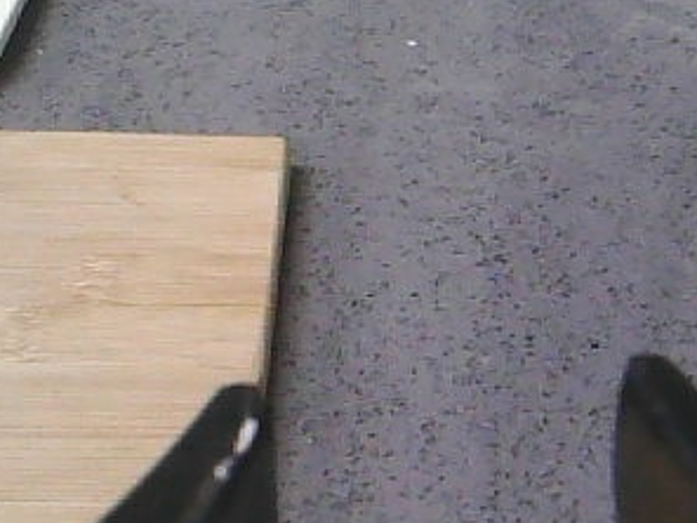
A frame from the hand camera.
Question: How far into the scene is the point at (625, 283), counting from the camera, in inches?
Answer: It's 15.0 in away.

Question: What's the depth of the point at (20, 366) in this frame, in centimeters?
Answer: The depth is 33.4 cm.

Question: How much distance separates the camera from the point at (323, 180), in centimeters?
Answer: Its depth is about 42.0 cm.

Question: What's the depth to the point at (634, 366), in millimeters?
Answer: About 108 mm from the camera.

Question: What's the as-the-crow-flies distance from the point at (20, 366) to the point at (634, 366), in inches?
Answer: Just about 10.1 in.

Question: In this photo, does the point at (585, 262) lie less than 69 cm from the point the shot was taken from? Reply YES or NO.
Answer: YES.

